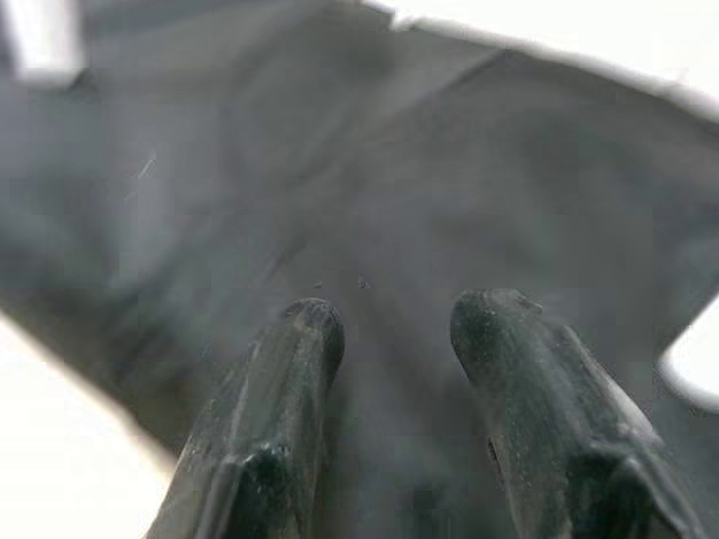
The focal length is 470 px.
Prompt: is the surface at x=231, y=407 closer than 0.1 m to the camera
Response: Yes.

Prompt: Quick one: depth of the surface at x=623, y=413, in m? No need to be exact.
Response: 0.06 m.

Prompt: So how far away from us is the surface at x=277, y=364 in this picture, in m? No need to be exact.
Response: 0.07 m.

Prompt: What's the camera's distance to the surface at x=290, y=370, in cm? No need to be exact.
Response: 7 cm.

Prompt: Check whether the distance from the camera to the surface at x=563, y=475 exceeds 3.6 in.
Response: No.

